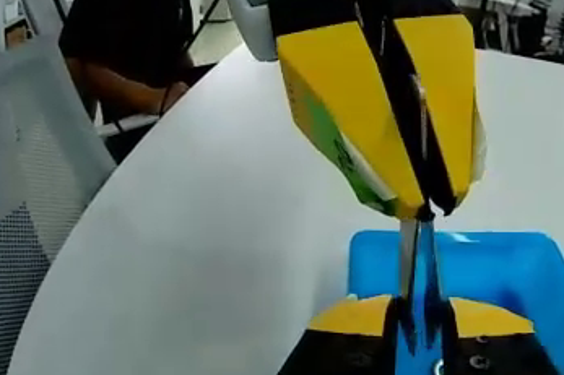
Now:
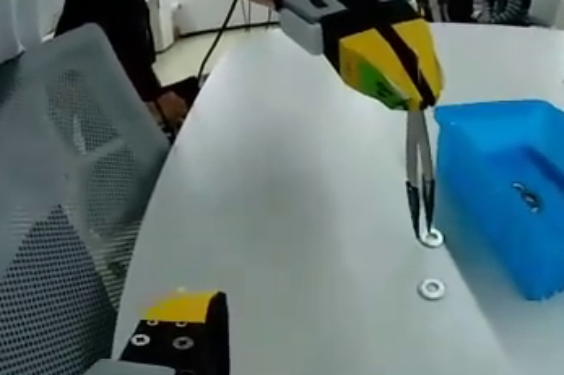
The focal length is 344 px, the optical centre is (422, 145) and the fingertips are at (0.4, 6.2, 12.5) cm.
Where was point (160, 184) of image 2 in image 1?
[77, 231]
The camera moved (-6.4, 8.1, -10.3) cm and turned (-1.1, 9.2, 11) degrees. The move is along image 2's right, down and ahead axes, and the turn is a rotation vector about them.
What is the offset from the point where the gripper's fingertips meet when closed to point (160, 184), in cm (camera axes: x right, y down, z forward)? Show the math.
Match in image 1: (77, 231)
Lens distortion: too large to triangulate
Estimated depth ≈ 23.1 cm
Right of the camera ≈ -22.5 cm
Down from the camera ≈ 3.4 cm
From the fingertips = (right, down, depth) - fingertips = (-22.5, 3.4, 23.1) - (0.4, 6.2, 12.5) = (-22.9, -2.8, 10.6) cm
Between the fingers? no
